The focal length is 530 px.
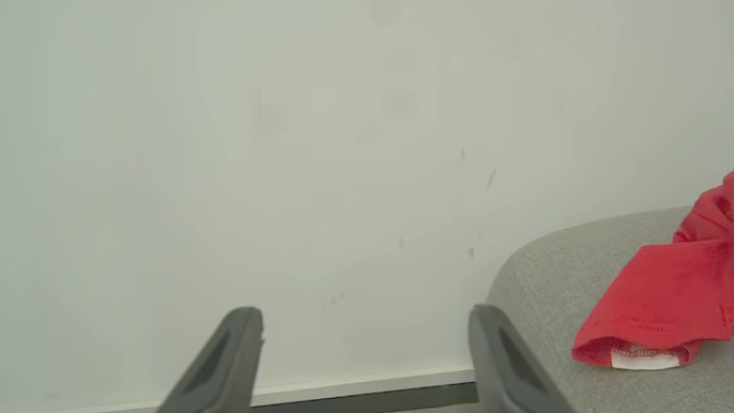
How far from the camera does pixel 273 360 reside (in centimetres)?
73.6

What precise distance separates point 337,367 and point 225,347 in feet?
2.201

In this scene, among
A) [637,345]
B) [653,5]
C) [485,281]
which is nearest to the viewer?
[637,345]

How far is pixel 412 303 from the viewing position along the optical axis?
697 millimetres

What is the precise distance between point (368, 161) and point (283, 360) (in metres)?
0.313

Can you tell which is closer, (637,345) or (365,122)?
(637,345)

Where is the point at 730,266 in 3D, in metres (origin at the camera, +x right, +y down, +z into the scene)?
(0.213, 0.034, 0.296)

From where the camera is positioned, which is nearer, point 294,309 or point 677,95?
point 677,95

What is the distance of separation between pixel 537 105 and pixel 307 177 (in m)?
0.279

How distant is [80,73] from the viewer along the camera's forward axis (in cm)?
63.6

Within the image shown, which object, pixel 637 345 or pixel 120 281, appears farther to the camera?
pixel 120 281

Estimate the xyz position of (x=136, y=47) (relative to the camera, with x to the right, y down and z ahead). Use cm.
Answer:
(-25.4, -17.2, 62.3)

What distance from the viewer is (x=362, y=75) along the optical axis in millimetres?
618

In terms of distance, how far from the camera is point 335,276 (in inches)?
27.24

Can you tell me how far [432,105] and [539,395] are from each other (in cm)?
56.0

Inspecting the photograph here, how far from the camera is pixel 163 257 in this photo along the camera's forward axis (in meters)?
0.698

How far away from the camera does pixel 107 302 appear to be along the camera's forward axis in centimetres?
72.3

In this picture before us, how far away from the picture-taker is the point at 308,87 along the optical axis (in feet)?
2.049

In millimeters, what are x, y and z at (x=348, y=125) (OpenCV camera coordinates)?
(-21, -91, 635)

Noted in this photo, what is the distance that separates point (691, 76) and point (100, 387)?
0.889 m

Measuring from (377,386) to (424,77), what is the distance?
41.8cm

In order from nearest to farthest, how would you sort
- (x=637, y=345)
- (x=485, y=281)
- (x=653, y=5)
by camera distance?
1. (x=637, y=345)
2. (x=653, y=5)
3. (x=485, y=281)

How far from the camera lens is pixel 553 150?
628mm
